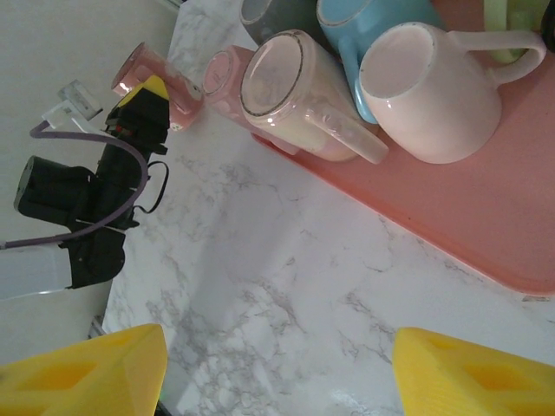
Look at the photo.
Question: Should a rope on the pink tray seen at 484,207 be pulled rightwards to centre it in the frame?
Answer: No.

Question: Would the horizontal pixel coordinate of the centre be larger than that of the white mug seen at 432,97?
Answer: No.

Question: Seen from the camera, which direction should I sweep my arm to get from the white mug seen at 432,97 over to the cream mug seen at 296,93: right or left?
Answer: Left.

